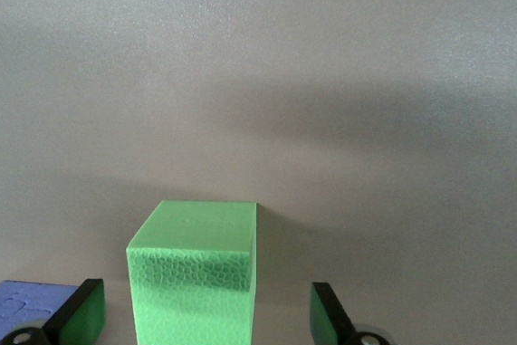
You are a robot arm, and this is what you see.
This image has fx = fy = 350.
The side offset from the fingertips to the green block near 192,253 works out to 0.7 cm left.
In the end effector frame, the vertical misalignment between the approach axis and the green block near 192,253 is 2.2 cm up.
